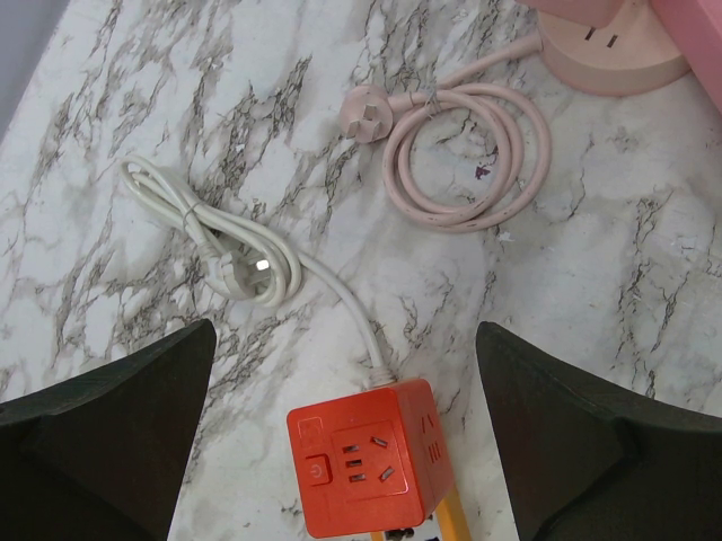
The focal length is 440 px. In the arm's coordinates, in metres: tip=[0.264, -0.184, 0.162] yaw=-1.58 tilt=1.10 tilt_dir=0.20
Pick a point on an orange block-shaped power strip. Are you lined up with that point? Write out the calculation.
Orange block-shaped power strip: at (375, 472)
Where the gripper would land, going straight down: (439, 345)
Gap right in the image ≈ -0.010 m
Gap up in the image ≈ -0.058 m
Image right, in the arm's axes = (cos(yaw), sin(yaw)) = (cos(-1.58), sin(-1.58)) = (-0.009, -1.000)
Image up, in the arm's axes = (-sin(yaw), cos(yaw)) = (1.000, -0.009)
Move = gap right × image right + gap up × image up = -0.010 × (-0.009, -1.000) + (-0.058) × (1.000, -0.009) = (-0.058, 0.011) m
Goal = tip + move = (0.264, -0.184) + (-0.058, 0.011) = (0.206, -0.173) m
Length of the move = √((-0.058)² + 0.011²) = 0.059 m
Lined up (within 0.02 m)? 0.059 ≥ 0.02, so no
